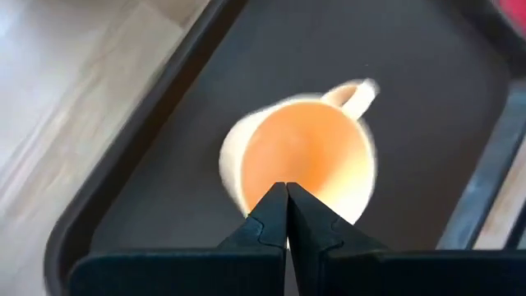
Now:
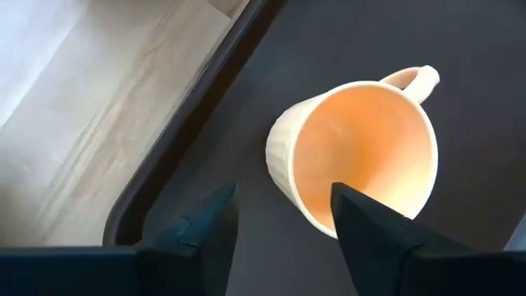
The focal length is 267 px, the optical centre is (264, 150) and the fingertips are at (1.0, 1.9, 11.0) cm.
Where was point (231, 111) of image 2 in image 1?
[184, 122]
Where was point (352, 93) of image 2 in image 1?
[295, 109]
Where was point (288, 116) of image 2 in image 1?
[236, 130]
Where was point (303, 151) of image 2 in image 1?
[258, 160]
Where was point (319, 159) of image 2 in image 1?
[273, 167]
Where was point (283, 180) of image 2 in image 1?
[233, 191]
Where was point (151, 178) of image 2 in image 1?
[99, 193]
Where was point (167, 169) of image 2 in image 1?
[117, 183]
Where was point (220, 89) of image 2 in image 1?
[173, 99]
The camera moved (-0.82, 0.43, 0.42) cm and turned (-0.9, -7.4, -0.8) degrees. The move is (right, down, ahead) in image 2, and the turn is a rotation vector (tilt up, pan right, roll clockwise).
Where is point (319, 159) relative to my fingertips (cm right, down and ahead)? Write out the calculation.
Same point in image 1: (273, 167)
Lens distortion: small
With the camera's turn undone = (273, 167) rotated by (0.9, 7.4, 0.8) degrees = (308, 163)
Parallax in x = 308 − 319 = -11 px
Pixels from centre = 308 − 264 = 44 px
Depth = (focal length × move right − pixels from centre × move ahead) ÷ parallax = (267 × (-0.82) − 44 × 0.42) ÷ (-11) = (-218.94 − 18.48) ÷ (-11) = -237.42 ÷ (-11) = 21.6 cm
Right of the camera = (x − centre x) × depth ÷ focal length = (319 − 264) × 21.6 ÷ 267 = 4.4 cm
Down from the camera = (y − centre y) × depth ÷ focal length = (159 − 150) × 21.6 ÷ 267 = 0.7 cm
From the fingertips = (right, down, depth) − fingertips = (4.4, 0.7, 21.6) − (1.0, 1.9, 11.0) = (3.4, -1.2, 10.6) cm
Would the fingertips close on that exact spot? no
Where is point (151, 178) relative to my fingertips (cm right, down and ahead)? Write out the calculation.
Same point in image 1: (99, 193)
Lens distortion: small
With the camera's turn undone = (99, 193) rotated by (0.9, 7.4, 0.8) degrees = (143, 184)
Parallax in x = 143 − 151 = -8 px, too small to triangulate
Estimated depth ≈ 19.6 cm
Right of the camera = (x − centre x) × depth ÷ focal length = (151 − 264) × 19.6 ÷ 267 = -8.3 cm
Down from the camera = (y − centre y) × depth ÷ focal length = (178 − 150) × 19.6 ÷ 267 = 2.1 cm
From the fingertips = (right, down, depth) − fingertips = (-8.3, 2.1, 19.6) − (1.0, 1.9, 11.0) = (-9.3, 0.2, 8.6) cm
Would the fingertips close on that exact spot? no
